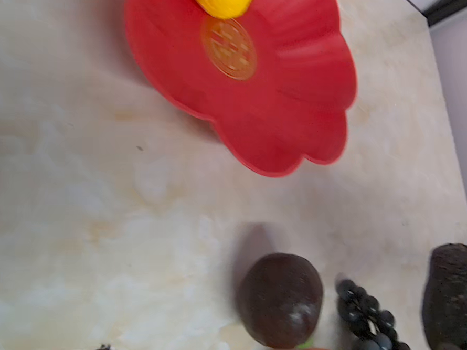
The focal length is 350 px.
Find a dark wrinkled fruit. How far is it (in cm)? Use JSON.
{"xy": [278, 300], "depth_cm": 23.1}
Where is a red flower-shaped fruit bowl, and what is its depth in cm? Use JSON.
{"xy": [257, 73], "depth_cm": 33.6}
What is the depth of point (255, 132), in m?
0.302
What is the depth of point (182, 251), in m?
0.245
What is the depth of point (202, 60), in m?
0.292
